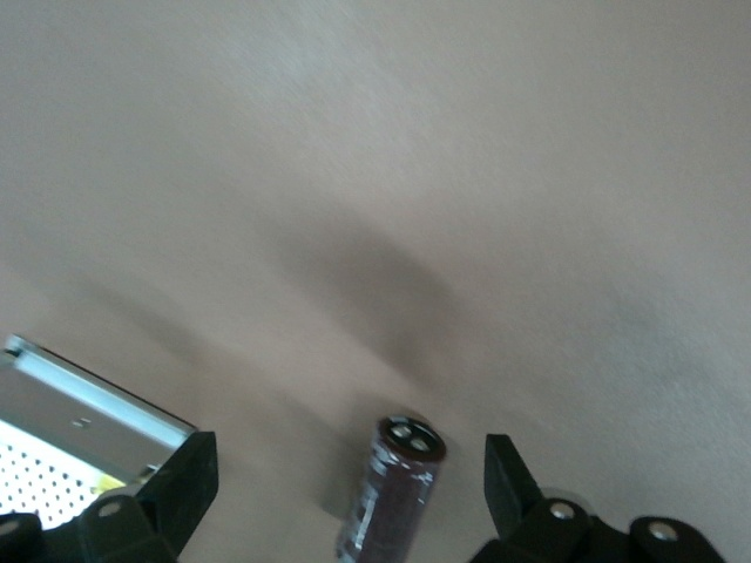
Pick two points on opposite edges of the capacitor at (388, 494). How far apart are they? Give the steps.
True span ≈ 2.6 cm
Opposite edges: (362, 485), (425, 507)
Apparent span = √((425 − 362)² + (507 − 485)²) = 67 px
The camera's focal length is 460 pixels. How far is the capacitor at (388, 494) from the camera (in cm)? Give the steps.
Distance = focal length × true span / apparent span = 460 × 2.6 / 67 = 17.9 cm
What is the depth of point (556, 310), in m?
0.177
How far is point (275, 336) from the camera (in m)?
0.193
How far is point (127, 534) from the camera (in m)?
0.094
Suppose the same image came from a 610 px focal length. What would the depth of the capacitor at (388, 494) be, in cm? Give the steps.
Distance = focal length × true span / apparent span = 610 × 2.6 / 67 = 23.7 cm
